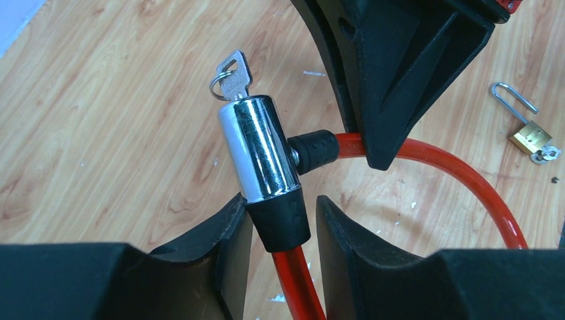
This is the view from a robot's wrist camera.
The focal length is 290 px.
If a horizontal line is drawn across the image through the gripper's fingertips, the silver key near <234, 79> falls above it.
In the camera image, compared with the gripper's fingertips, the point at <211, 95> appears higher.
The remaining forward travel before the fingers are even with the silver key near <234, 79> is 1.9 cm.
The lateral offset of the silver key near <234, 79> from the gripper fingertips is 2.1 cm to the left.
